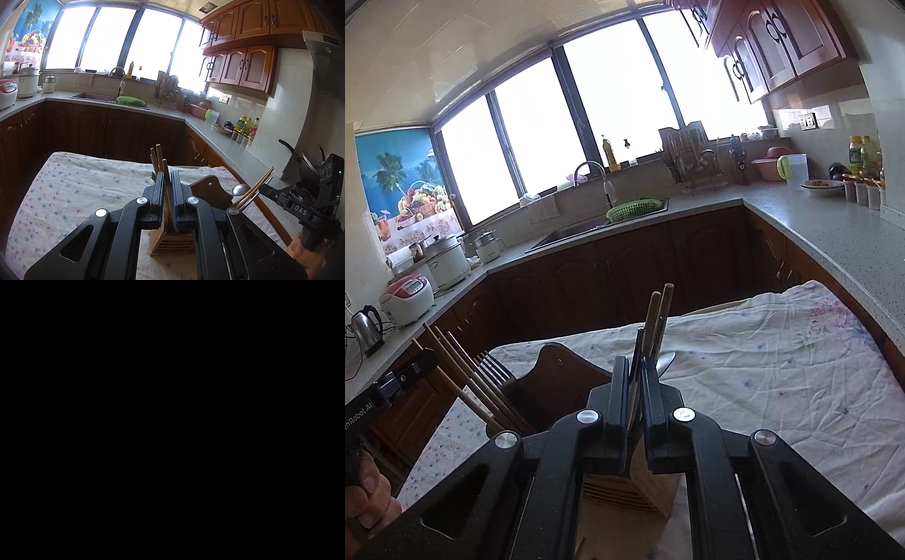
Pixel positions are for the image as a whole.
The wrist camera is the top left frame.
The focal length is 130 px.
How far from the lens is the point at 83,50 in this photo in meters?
1.271

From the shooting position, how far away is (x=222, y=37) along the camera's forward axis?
38.50 inches

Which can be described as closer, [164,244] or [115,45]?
[164,244]

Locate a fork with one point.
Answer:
[153, 175]

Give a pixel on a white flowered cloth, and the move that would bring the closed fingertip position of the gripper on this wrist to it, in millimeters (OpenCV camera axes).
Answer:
(64, 194), offset (-265, 104, 125)

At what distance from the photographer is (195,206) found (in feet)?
0.239

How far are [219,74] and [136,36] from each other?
123.7 centimetres

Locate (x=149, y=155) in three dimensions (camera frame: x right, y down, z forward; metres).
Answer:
(-0.167, 0.140, 1.343)

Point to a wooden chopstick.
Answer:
(165, 170)

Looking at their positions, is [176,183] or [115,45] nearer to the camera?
[176,183]

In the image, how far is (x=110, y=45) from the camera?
1.371 meters

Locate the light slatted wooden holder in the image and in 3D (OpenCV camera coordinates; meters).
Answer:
(172, 241), at (0.011, 0.157, 0.165)

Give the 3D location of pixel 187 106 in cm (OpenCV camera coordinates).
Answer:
(26.5, -44.0, 160.3)

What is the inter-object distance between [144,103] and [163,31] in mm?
1220

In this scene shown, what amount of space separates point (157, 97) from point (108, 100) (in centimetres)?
55.8

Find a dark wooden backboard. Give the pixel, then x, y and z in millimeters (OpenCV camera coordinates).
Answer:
[210,189], at (76, 82, 207)

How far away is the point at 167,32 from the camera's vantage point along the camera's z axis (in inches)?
56.74

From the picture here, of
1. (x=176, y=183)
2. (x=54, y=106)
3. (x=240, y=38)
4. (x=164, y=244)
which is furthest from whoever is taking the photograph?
(x=54, y=106)

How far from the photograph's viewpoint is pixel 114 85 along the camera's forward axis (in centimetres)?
142.9

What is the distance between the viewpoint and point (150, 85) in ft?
5.107

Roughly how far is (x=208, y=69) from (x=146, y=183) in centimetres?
154.9

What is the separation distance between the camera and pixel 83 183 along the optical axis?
1.030 feet

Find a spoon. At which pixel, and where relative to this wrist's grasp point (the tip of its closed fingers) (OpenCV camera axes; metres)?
(240, 189), offset (0.148, 0.061, 0.090)
